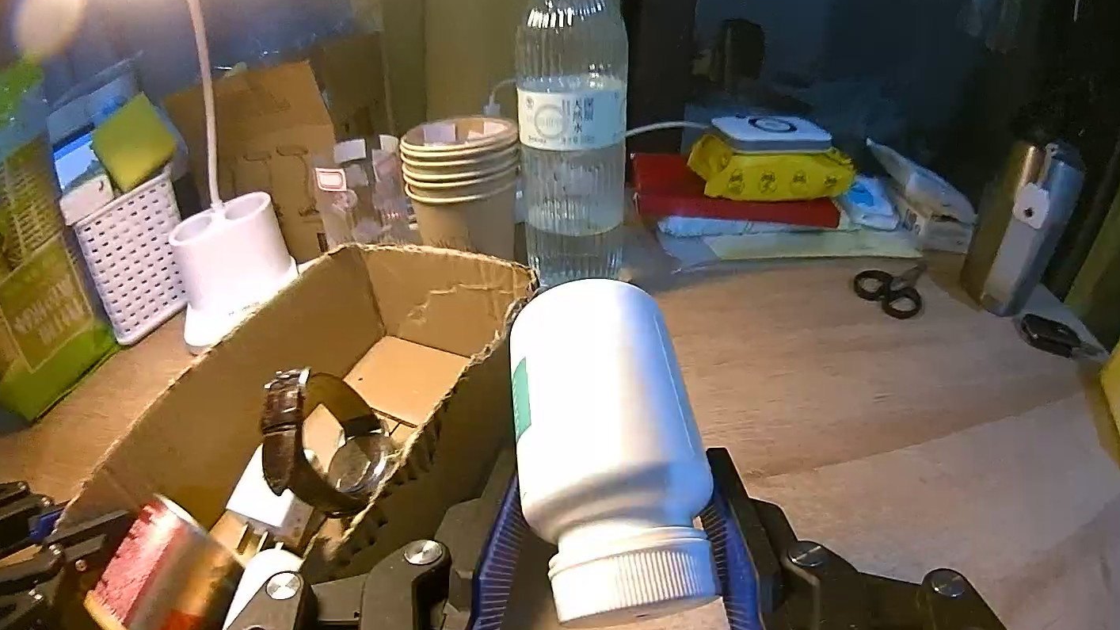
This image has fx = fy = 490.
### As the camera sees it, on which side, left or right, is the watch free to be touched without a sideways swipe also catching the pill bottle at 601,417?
left

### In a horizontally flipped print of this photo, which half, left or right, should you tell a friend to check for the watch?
right

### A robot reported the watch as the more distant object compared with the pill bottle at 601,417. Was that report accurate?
yes

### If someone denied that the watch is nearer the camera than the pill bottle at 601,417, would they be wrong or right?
right

